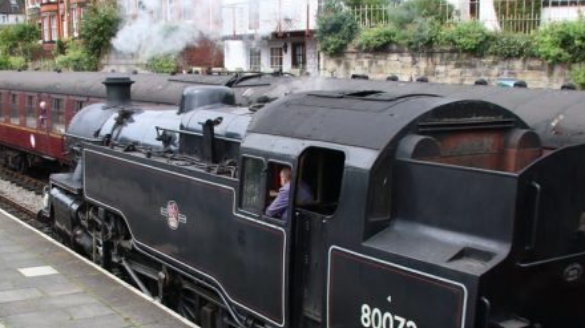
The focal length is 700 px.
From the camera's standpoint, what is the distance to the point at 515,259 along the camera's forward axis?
4.15 metres

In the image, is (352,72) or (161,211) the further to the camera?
(352,72)

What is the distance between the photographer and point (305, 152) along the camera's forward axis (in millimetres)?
5572

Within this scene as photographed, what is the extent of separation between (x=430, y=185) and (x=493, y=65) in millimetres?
10807

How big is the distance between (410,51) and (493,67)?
2.20 metres

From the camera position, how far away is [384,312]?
4.65 meters

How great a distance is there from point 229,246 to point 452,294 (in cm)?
284

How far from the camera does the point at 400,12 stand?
17.2m

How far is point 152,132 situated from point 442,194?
5.60m

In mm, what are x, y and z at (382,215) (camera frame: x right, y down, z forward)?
(627, 362, 4869)

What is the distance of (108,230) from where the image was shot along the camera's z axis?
9.89m

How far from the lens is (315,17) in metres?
19.0

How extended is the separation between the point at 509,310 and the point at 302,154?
2066 millimetres

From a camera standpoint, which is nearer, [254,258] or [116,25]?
[254,258]

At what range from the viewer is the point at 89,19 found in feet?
74.6

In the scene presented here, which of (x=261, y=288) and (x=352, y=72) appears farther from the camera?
(x=352, y=72)

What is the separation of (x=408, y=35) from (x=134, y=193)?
9.29 metres

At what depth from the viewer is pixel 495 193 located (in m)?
4.18

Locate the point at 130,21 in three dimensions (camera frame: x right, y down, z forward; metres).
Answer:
(-4.52, -3.98, 19.76)

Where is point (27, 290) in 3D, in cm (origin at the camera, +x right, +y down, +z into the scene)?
(-327, 156, 855)

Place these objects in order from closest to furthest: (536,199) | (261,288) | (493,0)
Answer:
(536,199)
(261,288)
(493,0)

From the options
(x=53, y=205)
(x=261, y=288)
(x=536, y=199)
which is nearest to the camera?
(x=536, y=199)

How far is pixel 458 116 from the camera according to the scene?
208 inches
